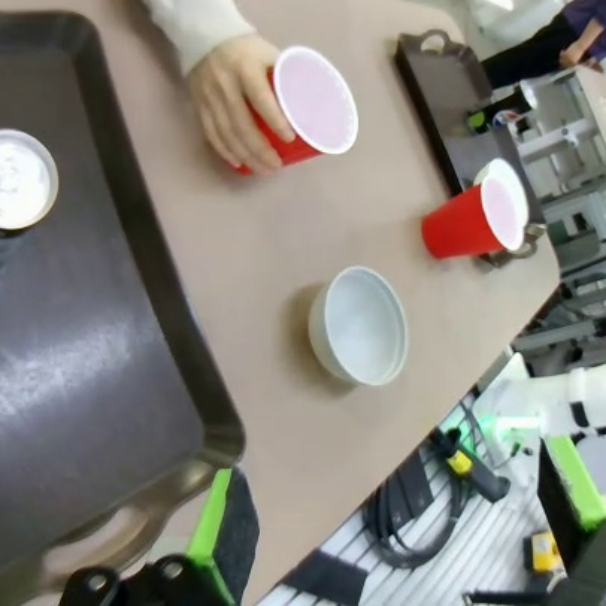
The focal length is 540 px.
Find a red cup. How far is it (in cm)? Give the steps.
Pixel: (315, 99)
Endpoints: (275, 65), (335, 154)
Span in pixels = √((335 - 275)² + (154 - 65)²) = 107 px
Real span ≈ 9.0 cm
Depth = focal length · real span / span in pixels = 540 · 9.0 / 107 = 45.4 cm
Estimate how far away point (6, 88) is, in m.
0.329
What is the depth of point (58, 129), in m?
0.362
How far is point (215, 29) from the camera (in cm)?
41.7
